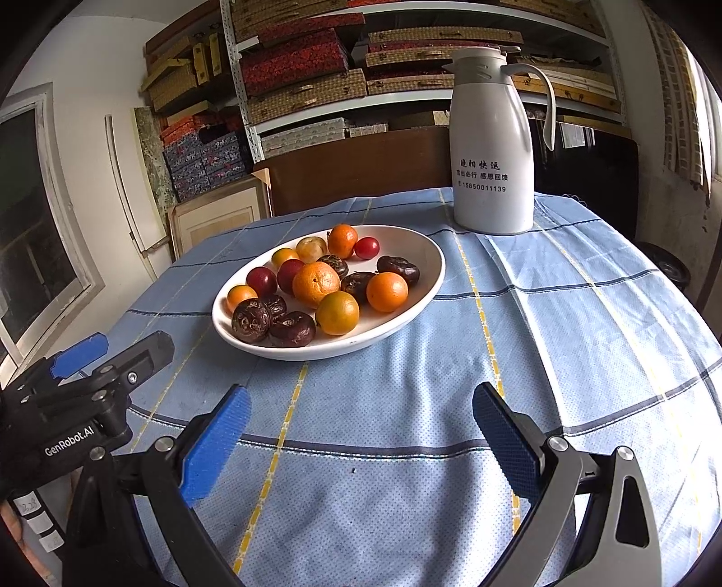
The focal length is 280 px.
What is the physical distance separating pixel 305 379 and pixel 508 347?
0.170 metres

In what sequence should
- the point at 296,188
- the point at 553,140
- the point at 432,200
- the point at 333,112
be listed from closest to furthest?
the point at 553,140, the point at 432,200, the point at 333,112, the point at 296,188

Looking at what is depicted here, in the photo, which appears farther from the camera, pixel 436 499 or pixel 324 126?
pixel 324 126

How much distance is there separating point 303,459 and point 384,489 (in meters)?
0.058

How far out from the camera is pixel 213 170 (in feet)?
3.897

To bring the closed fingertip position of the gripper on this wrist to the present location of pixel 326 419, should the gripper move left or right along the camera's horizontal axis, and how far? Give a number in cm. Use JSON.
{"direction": "left", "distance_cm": 2.7}

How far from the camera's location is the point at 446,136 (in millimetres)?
960

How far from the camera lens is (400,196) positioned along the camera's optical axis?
58.8 centimetres

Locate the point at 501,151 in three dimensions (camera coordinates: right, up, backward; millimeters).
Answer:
(191, 216, -305)

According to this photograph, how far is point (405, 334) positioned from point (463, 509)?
0.155 metres

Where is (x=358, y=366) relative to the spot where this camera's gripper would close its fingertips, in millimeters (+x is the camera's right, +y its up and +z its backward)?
(-4, -12, -94)

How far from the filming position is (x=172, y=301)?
0.398 meters

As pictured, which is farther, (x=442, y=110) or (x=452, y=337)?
(x=442, y=110)

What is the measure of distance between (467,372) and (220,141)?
151.0cm

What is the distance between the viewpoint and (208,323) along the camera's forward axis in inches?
12.62

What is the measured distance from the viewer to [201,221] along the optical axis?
1.188 m

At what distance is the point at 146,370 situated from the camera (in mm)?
102

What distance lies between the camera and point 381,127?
1.030 meters

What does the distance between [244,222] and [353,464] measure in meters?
1.261

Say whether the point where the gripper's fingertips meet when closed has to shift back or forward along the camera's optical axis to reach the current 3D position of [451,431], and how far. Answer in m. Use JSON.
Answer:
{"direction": "forward", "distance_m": 0.031}

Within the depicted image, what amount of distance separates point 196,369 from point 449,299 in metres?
0.275

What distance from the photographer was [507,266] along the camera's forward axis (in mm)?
295

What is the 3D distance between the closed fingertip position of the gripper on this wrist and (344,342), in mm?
66

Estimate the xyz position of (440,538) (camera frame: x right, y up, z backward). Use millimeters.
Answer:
(41, -123, -106)

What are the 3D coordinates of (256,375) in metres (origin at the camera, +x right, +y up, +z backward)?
(-0.095, -0.061, -0.232)

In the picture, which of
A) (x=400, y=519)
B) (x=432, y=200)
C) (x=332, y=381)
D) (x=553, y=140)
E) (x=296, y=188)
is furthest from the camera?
(x=296, y=188)

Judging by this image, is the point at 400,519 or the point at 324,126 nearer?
the point at 400,519
